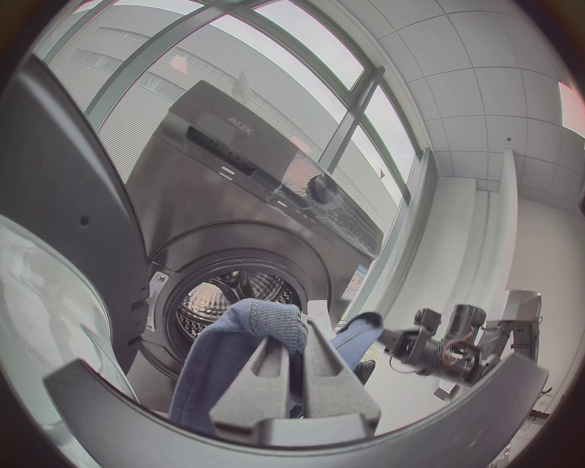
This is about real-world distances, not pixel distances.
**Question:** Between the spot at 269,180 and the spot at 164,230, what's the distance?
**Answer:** 18.1 cm.

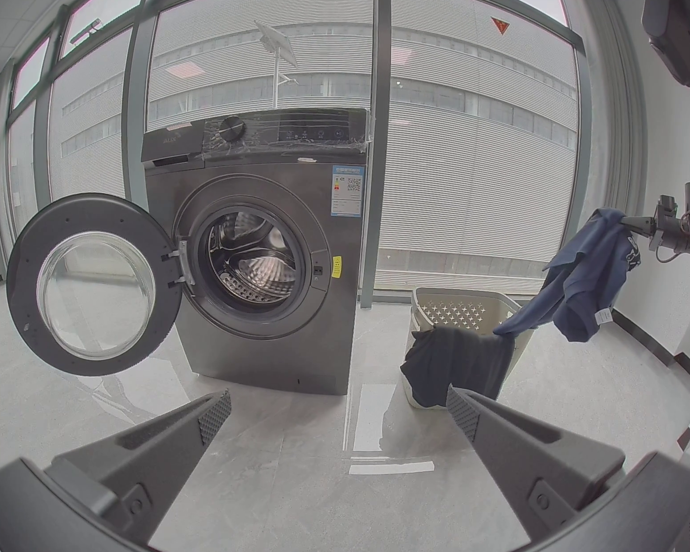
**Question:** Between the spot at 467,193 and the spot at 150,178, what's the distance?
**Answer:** 142.7 cm.

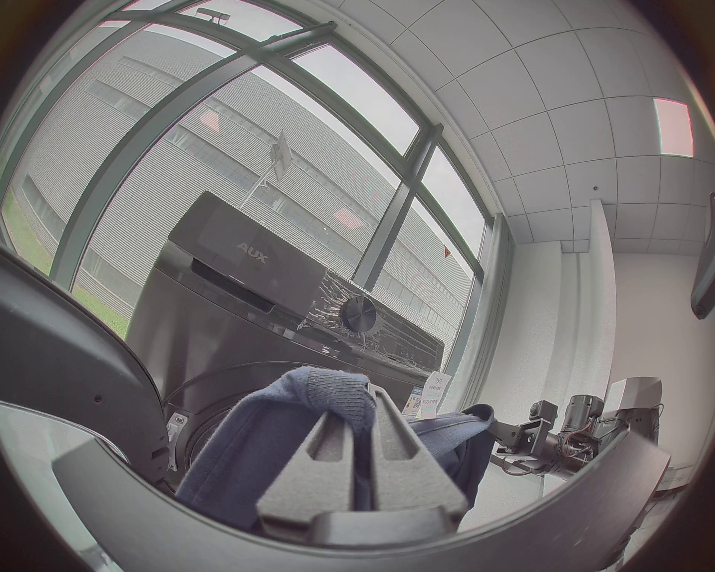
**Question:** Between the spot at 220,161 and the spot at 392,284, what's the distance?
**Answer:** 129.8 cm.

